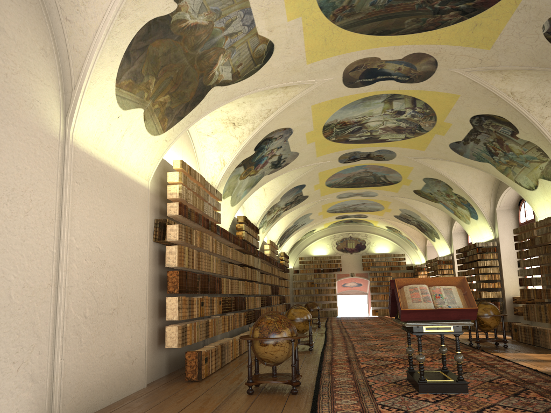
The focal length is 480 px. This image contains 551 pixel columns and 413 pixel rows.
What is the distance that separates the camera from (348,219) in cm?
3691

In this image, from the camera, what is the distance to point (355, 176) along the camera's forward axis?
929 inches

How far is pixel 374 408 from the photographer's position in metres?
7.05

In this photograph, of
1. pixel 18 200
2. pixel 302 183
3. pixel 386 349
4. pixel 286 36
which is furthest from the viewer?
pixel 302 183

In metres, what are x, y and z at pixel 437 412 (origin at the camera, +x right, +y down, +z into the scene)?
(2.29, 2.78, 6.73)

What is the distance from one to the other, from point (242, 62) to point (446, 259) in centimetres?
2223

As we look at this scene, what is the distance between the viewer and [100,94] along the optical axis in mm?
7468

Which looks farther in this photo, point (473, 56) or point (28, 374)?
point (473, 56)

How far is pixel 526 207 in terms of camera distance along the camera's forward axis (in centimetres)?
1999

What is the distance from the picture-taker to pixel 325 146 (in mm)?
18147

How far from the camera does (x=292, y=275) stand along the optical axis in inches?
1548

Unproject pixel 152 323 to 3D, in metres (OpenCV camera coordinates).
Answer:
(-2.64, 2.30, 10.19)

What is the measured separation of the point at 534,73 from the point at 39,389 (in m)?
12.4

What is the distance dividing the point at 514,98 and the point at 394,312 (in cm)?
724

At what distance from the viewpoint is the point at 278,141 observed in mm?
15677

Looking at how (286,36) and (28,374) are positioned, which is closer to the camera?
(28,374)

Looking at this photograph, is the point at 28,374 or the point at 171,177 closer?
the point at 28,374

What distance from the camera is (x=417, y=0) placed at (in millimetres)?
9585

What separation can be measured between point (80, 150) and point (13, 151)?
1.48 m

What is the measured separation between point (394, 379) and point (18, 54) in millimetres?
8440

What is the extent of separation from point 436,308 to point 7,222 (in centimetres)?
650

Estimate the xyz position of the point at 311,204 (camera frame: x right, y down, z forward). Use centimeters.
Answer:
(216, -68, 2841)

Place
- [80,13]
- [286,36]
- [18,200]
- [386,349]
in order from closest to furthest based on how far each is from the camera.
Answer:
[18,200] < [80,13] < [286,36] < [386,349]
